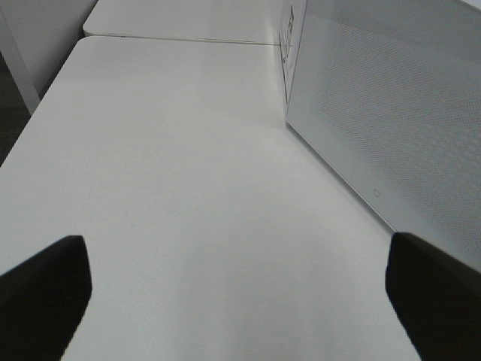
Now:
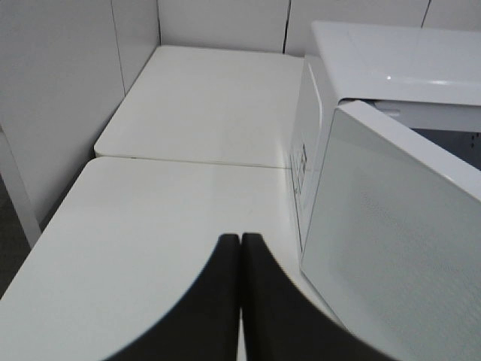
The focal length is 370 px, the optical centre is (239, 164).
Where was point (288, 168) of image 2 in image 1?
[277, 44]
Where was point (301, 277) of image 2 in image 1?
[287, 128]
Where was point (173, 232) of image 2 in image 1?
[168, 98]
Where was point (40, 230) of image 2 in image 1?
[39, 98]
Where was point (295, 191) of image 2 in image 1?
[283, 60]
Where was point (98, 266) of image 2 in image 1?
[100, 124]
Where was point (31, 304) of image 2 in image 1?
[42, 153]
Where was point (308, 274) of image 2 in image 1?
[293, 125]
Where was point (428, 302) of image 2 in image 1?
[393, 110]
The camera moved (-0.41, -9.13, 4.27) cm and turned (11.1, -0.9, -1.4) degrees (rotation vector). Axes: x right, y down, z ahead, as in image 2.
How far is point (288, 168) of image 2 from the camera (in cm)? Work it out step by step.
In image 1: (277, 44)
Lens distortion: small
Corrected for the turn = (277, 44) rotated by (-11.1, 0.9, 1.4) degrees = (283, 120)
Parallax in y = 120 - 168 = -48 px
Pixels from centre = 120 - 164 = -44 px
Depth = (focal length × move down - pixels from centre × move ahead) / parallax = (370 × (-9.13) - (-44) × 4.27) / (-48) = (-3378.1 - (-187.88)) / (-48) = -3190.22 / (-48) = 66.5 cm
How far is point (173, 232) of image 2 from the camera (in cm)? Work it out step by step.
In image 1: (168, 98)
Lens distortion: small
Corrected for the turn = (168, 98) rotated by (-11.1, 0.9, 1.4) degrees = (176, 169)
Parallax in y = 169 - 232 = -63 px
Pixels from centre = 169 - 164 = 5 px
Depth = (focal length × move down - pixels from centre × move ahead) / parallax = (370 × (-9.13) - 5 × 4.27) / (-63) = (-3378.1 - 21.35) / (-63) = -3399.45 / (-63) = 54.0 cm
